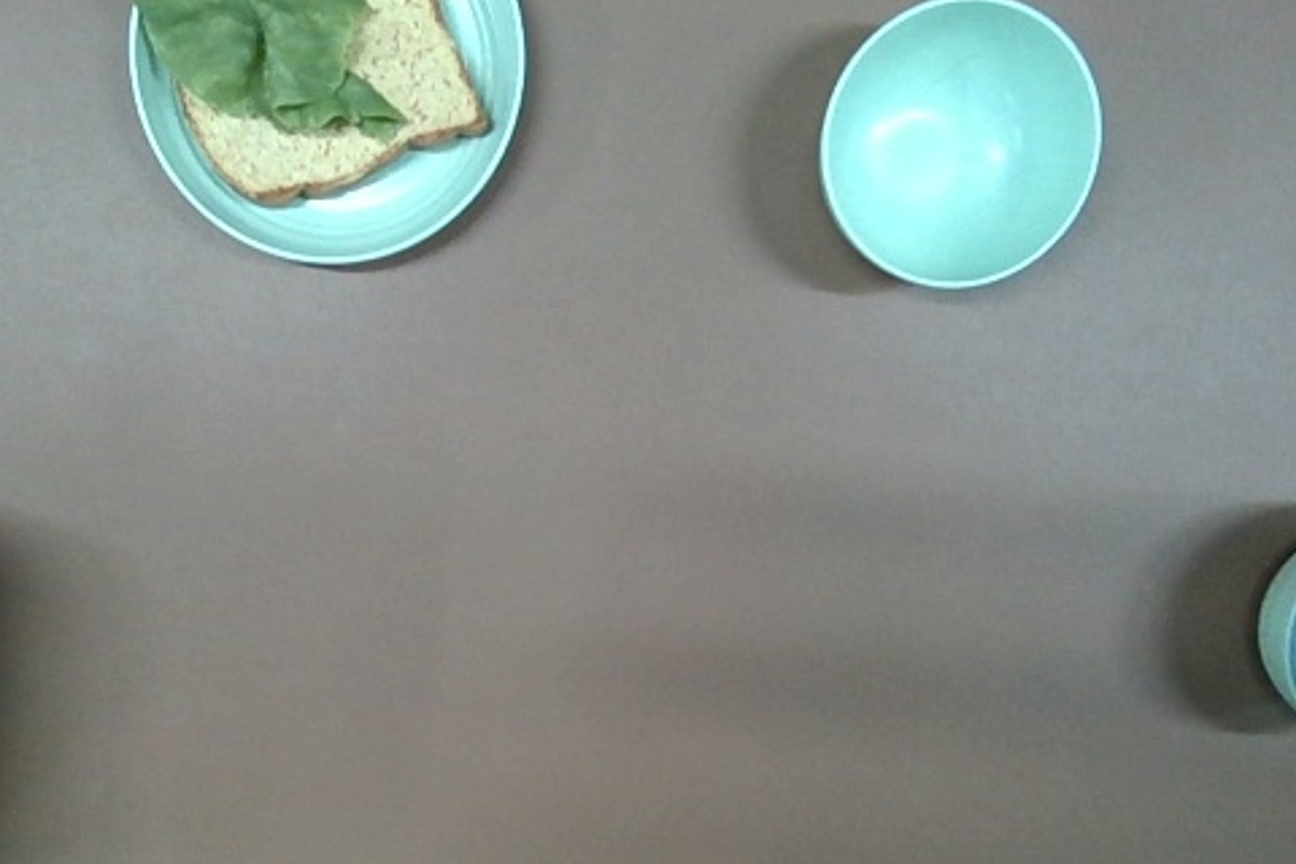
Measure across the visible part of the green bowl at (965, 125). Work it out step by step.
Actual size ~ 13.1 cm
Edges: (822, 141), (1100, 141)
Size in the image = 1100 - 822 = 278 px
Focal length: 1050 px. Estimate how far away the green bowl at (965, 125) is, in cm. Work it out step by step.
Distance = focal length * actual size / size in the image = 1050 * 13.1 / 278 = 49.5 cm
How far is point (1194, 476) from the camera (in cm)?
58.5
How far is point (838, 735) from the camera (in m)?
0.616
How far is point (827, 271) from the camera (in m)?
0.566
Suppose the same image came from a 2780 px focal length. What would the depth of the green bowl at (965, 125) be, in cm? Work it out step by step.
Distance = focal length * actual size / size in the image = 2780 * 13.1 / 278 = 131.0 cm
